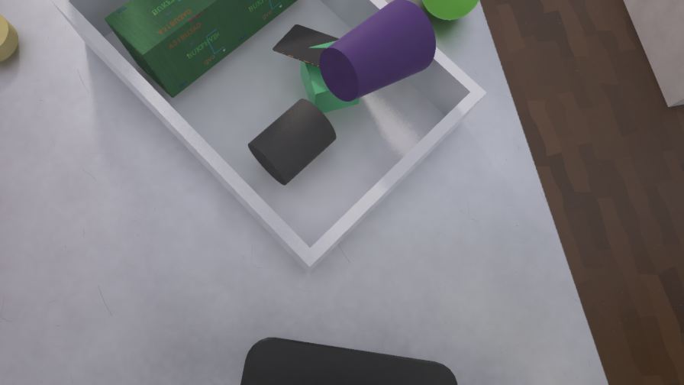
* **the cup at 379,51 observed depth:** 41.8cm
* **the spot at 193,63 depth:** 49.7cm
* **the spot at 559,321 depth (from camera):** 49.9cm
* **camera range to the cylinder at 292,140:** 46.1cm
